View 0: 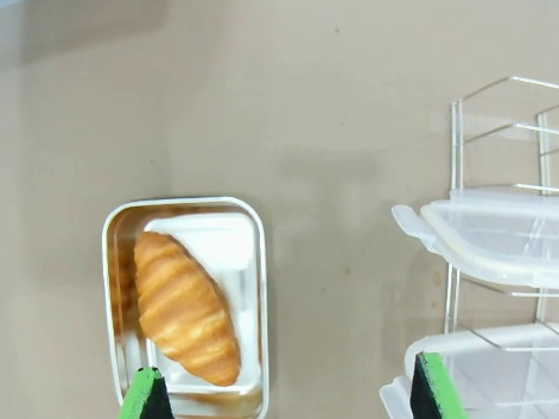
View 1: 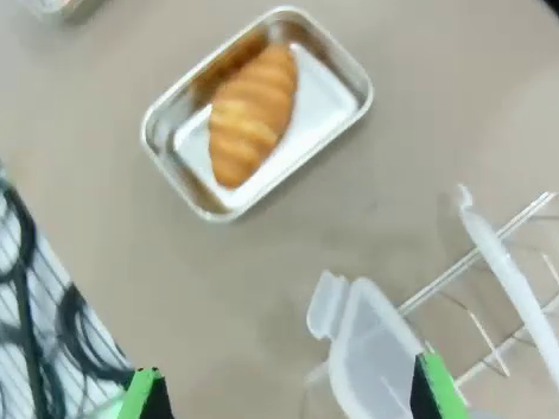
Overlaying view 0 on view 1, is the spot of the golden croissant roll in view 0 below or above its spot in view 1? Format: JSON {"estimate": "below"}
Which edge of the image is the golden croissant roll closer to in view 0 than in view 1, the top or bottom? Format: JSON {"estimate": "bottom"}
